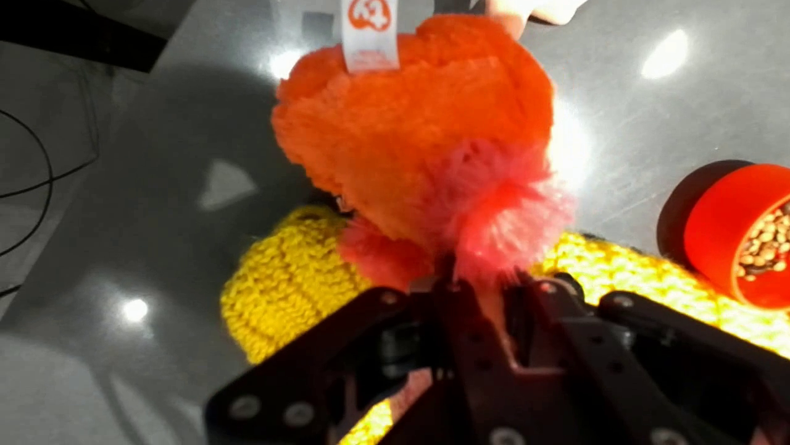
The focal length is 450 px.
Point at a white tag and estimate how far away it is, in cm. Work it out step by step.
Location: (360, 56)
Endpoints: (341, 36), (396, 35)
Size in pixels = √((396 − 341)² + (36 − 35)²) = 55 px
Actual size ≈ 1.5 cm
Depth = focal length × actual size / size in pixels = 450 × 1.5 / 55 = 12.3 cm
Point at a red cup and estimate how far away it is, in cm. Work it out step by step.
Location: (750, 192)
Endpoints: (736, 170), (736, 299)
Size in pixels = 299 − 170 = 129 px
Actual size ≈ 5.7 cm
Depth = focal length × actual size / size in pixels = 450 × 5.7 / 129 = 19.9 cm
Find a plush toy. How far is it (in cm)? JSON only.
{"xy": [418, 139], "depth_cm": 12.8}
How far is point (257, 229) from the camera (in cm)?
24.3
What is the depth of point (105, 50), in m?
0.659
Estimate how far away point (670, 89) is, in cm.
21.6
